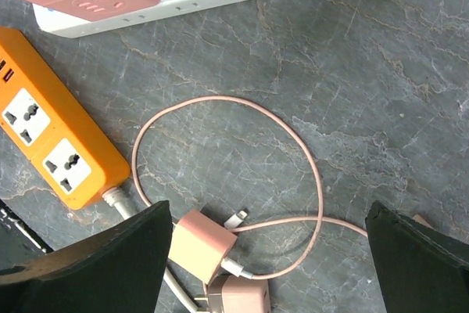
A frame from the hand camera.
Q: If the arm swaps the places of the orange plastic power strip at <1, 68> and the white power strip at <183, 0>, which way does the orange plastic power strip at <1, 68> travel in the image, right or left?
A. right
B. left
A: A
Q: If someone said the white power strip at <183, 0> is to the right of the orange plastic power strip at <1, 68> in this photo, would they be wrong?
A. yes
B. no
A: B
